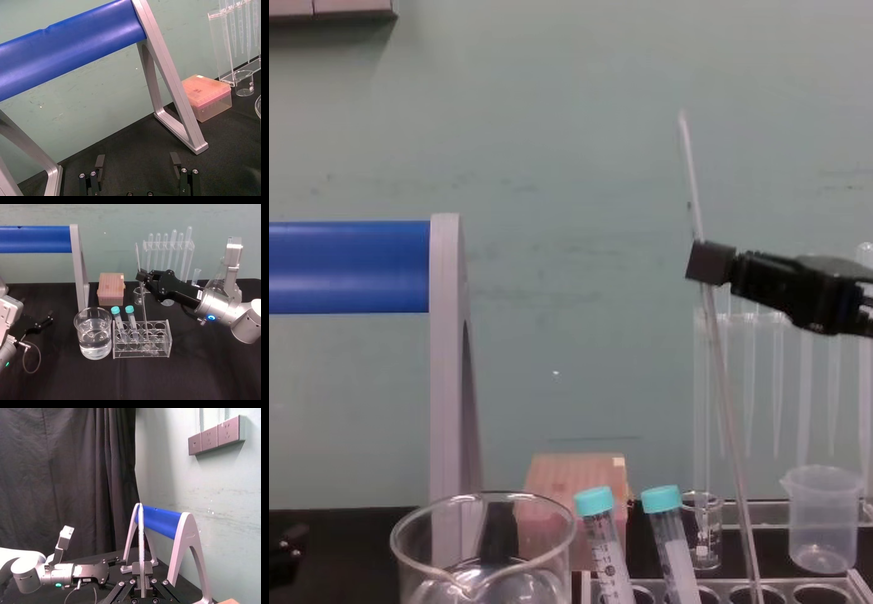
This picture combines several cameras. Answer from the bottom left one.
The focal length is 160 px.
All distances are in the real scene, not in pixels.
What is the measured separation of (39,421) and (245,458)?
4.443 feet

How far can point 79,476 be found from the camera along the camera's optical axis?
1247 mm

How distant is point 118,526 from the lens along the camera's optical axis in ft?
3.382

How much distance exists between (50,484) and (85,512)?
35.3 cm

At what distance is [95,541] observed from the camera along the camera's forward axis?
3.952 ft

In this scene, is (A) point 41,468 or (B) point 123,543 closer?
(B) point 123,543

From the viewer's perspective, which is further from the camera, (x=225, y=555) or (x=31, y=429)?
(x=31, y=429)

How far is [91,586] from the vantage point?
566mm

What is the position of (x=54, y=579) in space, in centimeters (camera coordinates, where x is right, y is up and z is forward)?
(-19.8, -18.2, 40.9)

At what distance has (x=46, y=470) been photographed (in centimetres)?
123.8

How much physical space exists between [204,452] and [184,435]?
0.658ft

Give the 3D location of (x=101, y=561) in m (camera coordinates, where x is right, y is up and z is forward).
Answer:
(-0.089, -0.156, 0.471)

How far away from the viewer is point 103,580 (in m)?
0.415

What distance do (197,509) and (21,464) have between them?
1304 millimetres

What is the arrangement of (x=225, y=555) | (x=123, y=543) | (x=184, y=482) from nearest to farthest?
(x=225, y=555)
(x=184, y=482)
(x=123, y=543)

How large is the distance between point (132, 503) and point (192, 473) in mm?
449

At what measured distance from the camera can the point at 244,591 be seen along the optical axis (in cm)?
65.4

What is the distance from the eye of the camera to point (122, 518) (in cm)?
102.4

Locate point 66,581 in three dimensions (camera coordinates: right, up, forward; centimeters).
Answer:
(-17.1, -18.9, 41.4)

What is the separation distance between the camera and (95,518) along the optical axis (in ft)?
3.955

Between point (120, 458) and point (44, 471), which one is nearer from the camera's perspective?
point (120, 458)

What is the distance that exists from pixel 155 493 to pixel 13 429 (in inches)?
46.24

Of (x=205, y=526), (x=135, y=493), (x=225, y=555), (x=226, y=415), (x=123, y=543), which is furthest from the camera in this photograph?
(x=135, y=493)
